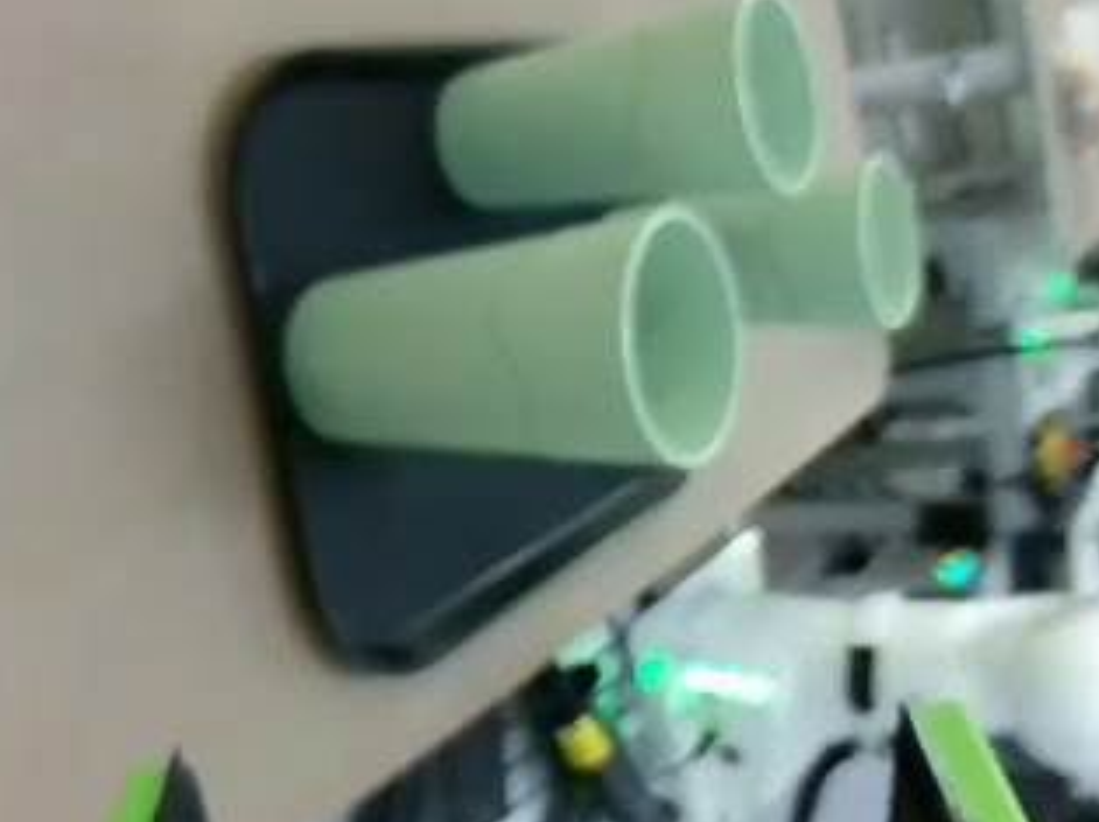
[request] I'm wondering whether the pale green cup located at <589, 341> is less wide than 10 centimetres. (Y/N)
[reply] Y.
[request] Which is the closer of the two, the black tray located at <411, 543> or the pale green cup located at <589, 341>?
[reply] The pale green cup.
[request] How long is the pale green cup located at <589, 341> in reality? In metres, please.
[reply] About 0.170 metres.
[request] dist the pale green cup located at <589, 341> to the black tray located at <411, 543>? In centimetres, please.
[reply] About 17.9 centimetres.
